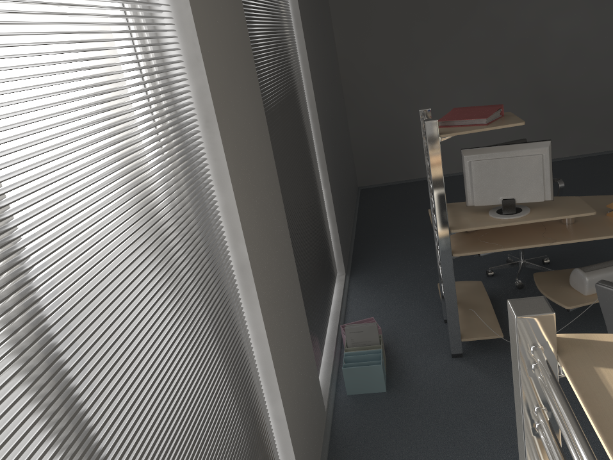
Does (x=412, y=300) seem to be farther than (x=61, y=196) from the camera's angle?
Yes

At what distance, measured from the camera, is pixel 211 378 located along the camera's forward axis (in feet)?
5.95

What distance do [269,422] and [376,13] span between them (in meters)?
6.19

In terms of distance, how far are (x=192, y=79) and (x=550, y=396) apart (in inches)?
60.0

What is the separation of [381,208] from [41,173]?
6131 mm

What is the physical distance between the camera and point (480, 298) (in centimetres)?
413

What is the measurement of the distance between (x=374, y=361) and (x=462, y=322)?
75cm

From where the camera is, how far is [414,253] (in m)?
5.50

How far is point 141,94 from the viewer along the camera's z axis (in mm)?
1872

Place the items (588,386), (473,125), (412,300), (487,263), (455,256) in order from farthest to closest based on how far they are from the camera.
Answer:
(487,263) > (412,300) > (455,256) > (473,125) > (588,386)

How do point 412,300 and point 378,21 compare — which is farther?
point 378,21

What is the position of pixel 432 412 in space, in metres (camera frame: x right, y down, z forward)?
(0.72, 1.04, 3.24)

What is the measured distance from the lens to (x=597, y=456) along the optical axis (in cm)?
272

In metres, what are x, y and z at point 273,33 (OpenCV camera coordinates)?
(-0.21, -1.26, 3.64)

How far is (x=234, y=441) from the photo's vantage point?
194 centimetres

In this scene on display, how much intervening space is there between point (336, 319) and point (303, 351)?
4.84 feet

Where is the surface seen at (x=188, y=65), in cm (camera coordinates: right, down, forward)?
(-41, -57, 197)

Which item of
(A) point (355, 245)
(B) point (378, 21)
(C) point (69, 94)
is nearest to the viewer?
(C) point (69, 94)

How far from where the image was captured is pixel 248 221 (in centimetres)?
225

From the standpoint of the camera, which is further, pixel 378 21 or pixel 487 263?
pixel 378 21

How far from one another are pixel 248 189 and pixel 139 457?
1213 mm

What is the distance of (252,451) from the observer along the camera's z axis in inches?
83.2

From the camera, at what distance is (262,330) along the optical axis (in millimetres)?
2284
